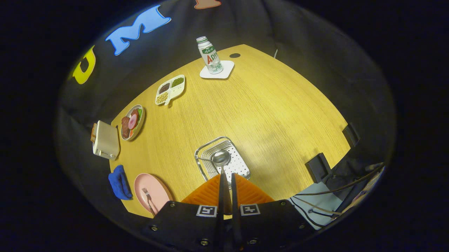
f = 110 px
In this photo, does the spoon located at (222, 161) lie less than 0.1 m from the point the shot was taken from? (yes/no)
Answer: no
I'd like to know which is nearer the camera: the spot at (289, 76) or the holder located at (238, 166).
Answer: holder located at (238, 166)
Which is the closer of the two, the spot at (214, 164) or the spot at (142, 91)?
Answer: spot at (214, 164)
